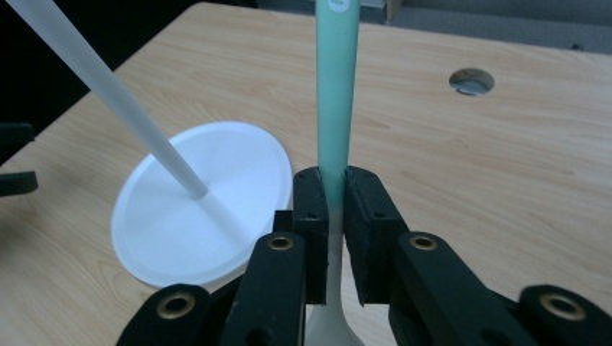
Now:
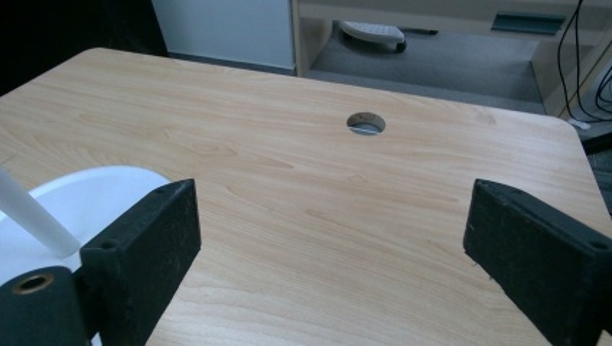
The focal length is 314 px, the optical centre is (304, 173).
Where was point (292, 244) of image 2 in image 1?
hidden
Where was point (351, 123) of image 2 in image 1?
[454, 80]
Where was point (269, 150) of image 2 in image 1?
[365, 109]
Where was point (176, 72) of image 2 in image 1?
[274, 26]
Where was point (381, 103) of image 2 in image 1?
[491, 56]
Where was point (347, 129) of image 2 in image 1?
[449, 87]
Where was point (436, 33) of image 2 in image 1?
out of view
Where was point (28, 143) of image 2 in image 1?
[158, 98]
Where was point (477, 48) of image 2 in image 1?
out of view
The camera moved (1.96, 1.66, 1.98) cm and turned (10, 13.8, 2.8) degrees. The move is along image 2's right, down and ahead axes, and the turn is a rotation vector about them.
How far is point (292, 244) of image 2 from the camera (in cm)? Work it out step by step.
In image 1: hidden, so can't triangulate
Depth ≈ 28.2 cm
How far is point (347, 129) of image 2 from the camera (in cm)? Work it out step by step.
In image 1: (449, 87)
Lens distortion: small
With the camera's turn undone = (449, 87) rotated by (-10, -13.8, -2.8) degrees = (359, 144)
Disparity in y = 144 - 129 = 15 px
Pixels from centre = 144 - 173 = -29 px
Depth = (focal length * move down - pixels from centre * move ahead) / disparity = (314 * 1.66 - (-29) * 1.98) / 15 = (521.24 - (-57.42)) / 15 = 578.66 / 15 = 38.6 cm
